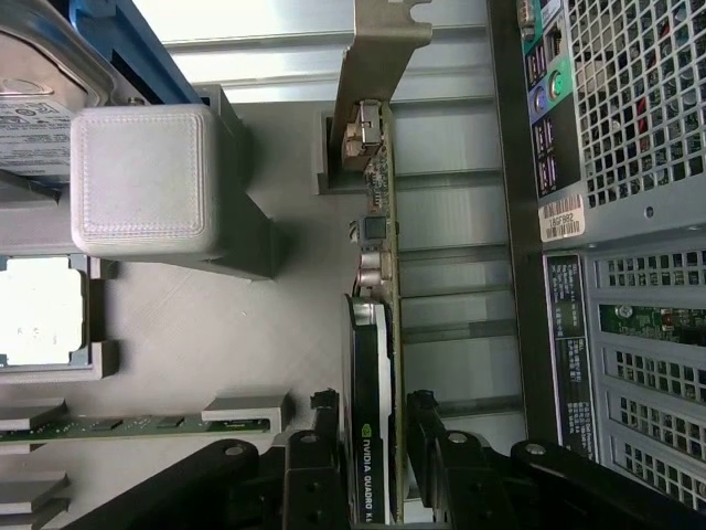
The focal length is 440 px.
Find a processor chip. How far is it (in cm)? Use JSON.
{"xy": [42, 314], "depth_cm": 20.0}
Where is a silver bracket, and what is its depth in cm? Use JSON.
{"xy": [388, 35], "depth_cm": 10.5}
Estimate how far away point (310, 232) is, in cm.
22.3
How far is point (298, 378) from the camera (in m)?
0.221
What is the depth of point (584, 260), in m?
0.211
